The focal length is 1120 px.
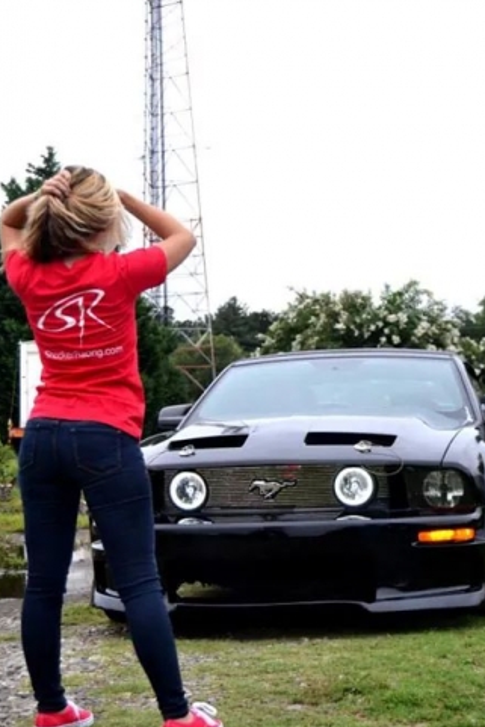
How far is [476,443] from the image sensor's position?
5.24 metres

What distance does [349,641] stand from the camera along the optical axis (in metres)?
4.69

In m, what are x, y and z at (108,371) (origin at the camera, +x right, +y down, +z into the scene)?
(-0.40, 0.02, 3.33)

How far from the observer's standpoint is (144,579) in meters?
3.30

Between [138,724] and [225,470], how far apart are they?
1.65 m

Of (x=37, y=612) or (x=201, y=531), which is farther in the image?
(x=201, y=531)

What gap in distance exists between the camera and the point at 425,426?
5.31 meters

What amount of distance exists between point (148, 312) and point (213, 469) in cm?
2418

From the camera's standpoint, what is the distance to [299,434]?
16.8 ft

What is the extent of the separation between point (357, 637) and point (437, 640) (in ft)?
1.47

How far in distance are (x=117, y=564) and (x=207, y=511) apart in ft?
5.52

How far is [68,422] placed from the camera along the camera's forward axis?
325cm

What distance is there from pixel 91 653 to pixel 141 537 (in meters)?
1.66

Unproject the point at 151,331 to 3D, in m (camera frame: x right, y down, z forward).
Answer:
(-2.29, -0.80, 28.40)

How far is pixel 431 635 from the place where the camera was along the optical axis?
468cm

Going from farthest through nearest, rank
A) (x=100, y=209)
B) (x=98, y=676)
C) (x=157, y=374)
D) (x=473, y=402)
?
1. (x=157, y=374)
2. (x=473, y=402)
3. (x=98, y=676)
4. (x=100, y=209)

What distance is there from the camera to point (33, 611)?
345cm

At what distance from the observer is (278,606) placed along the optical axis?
4.91 meters

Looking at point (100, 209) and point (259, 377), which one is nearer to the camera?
point (100, 209)

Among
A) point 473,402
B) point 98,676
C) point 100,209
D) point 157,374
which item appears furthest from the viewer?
point 157,374

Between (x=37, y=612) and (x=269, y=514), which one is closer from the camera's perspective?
(x=37, y=612)

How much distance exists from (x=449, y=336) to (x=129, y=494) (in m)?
33.3

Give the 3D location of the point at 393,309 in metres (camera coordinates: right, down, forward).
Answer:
(4.90, -1.76, 36.40)
